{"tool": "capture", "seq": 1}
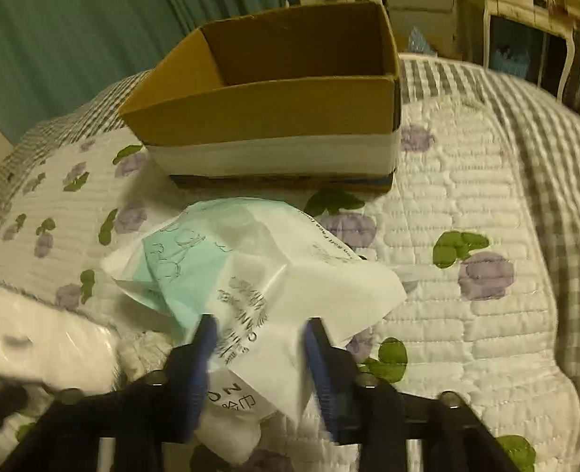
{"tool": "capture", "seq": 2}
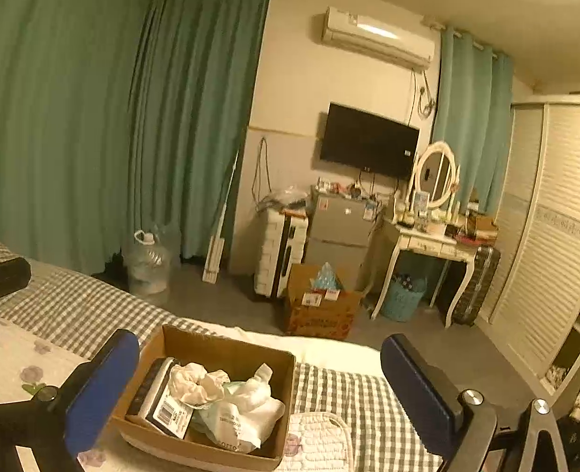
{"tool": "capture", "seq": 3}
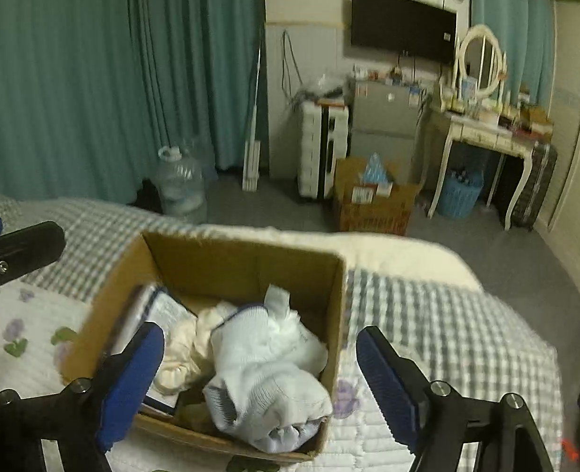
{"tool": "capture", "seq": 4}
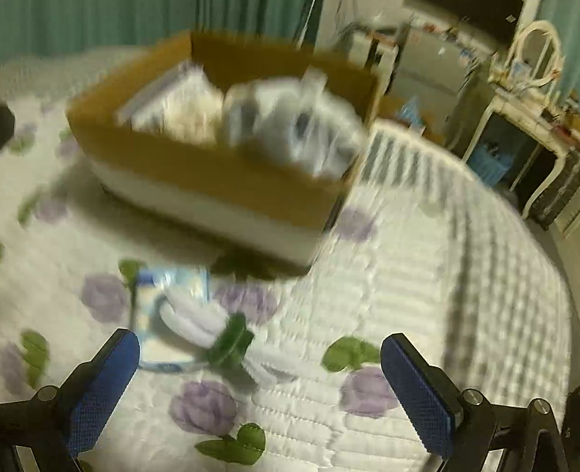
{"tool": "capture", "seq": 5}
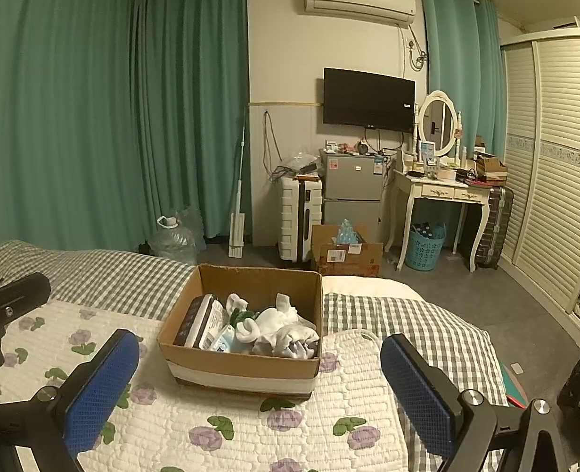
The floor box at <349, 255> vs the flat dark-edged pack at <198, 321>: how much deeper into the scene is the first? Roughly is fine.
128 cm

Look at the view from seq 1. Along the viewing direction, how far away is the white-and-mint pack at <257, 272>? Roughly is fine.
12 cm

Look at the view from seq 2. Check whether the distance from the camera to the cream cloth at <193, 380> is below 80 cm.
yes

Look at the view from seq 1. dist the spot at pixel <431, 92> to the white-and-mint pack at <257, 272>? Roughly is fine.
30 cm

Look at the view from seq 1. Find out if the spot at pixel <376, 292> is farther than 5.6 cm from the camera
yes

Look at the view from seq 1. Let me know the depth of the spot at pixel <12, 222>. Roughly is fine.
33 cm

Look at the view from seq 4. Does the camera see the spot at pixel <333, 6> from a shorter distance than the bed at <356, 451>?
no

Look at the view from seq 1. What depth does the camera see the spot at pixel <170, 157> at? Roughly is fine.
24 cm

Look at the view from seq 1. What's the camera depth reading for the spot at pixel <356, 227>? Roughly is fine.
23 cm

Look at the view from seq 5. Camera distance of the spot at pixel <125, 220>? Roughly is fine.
192 cm

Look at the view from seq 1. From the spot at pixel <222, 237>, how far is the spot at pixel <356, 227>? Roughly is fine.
12 cm

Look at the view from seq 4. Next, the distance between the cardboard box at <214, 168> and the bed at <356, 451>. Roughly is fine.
19 cm

